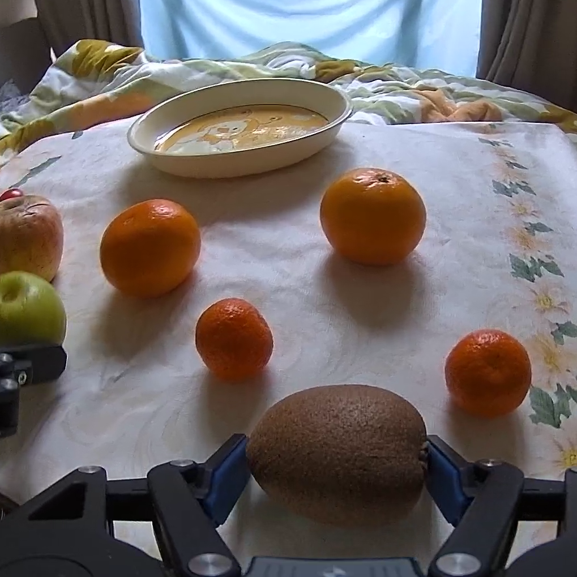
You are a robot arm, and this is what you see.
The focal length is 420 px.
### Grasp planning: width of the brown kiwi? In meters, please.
0.052m

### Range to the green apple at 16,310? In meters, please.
0.152m

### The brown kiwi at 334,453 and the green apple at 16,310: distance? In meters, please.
0.156m

